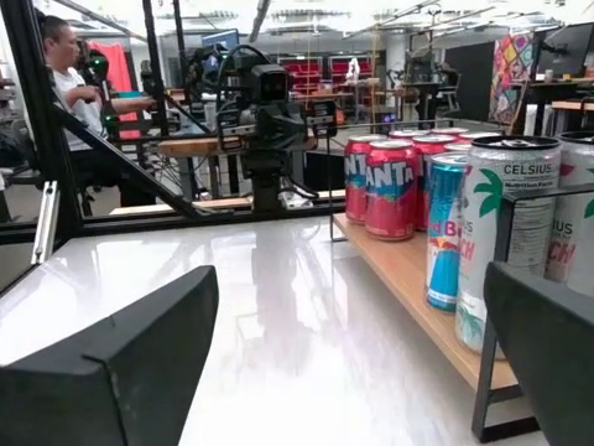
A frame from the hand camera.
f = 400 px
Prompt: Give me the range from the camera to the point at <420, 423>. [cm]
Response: 29.3

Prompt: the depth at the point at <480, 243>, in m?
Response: 0.267

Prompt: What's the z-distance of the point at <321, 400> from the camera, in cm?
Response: 32.3

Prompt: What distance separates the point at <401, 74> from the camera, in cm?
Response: 439.6

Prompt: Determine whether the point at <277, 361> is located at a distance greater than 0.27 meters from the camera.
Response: Yep.

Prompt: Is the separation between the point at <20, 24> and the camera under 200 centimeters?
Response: Yep.

